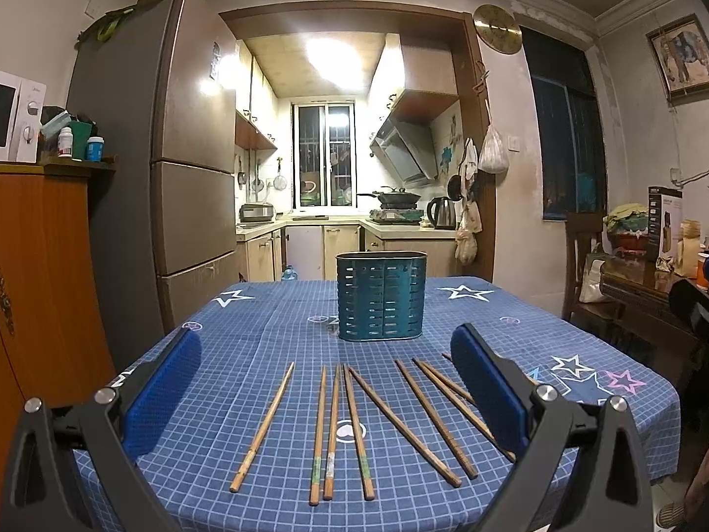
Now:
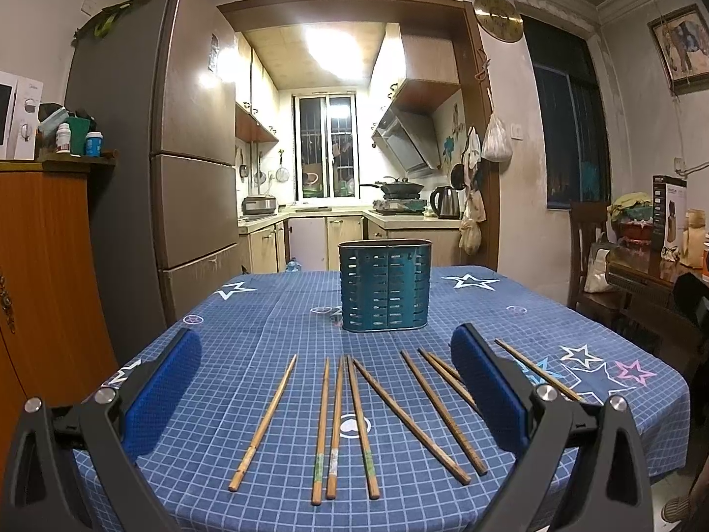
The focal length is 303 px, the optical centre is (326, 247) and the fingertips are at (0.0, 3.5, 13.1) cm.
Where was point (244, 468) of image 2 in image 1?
[244, 470]
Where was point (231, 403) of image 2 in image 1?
[231, 408]
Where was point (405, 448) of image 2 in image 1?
[399, 453]
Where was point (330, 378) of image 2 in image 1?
[327, 385]
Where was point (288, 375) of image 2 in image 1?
[286, 382]
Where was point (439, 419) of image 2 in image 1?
[431, 426]
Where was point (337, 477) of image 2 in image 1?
[333, 479]
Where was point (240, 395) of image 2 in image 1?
[240, 401]
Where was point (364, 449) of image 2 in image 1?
[359, 453]
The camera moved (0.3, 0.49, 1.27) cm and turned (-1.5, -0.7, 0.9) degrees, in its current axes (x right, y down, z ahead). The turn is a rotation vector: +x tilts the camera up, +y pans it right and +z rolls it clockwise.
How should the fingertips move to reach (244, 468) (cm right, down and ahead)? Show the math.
In image 1: (244, 470)
Lens distortion: too large to triangulate
Depth by eye ≈ 19.5 cm
Right of the camera ≈ -6.8 cm
Down from the camera ≈ 18.4 cm
From the fingertips = (right, down, depth) - fingertips = (-6.8, 18.4, 19.5) - (0.0, 3.5, 13.1) = (-6.8, 14.9, 6.4) cm
Between the fingers? no
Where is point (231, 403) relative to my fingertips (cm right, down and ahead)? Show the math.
In image 1: (231, 408)
Lens distortion: too large to triangulate
Depth by eye ≈ 29.3 cm
Right of the camera ≈ -10.5 cm
Down from the camera ≈ 17.4 cm
From the fingertips = (right, down, depth) - fingertips = (-10.5, 17.4, 29.3) - (0.0, 3.5, 13.1) = (-10.5, 13.9, 16.2) cm
Between the fingers? no
